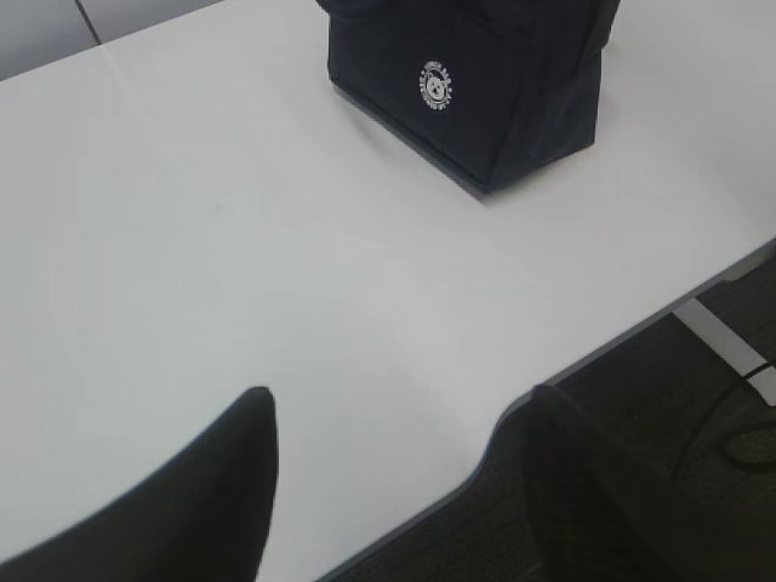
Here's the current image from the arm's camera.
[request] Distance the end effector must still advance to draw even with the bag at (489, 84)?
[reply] Roughly 11.6 in
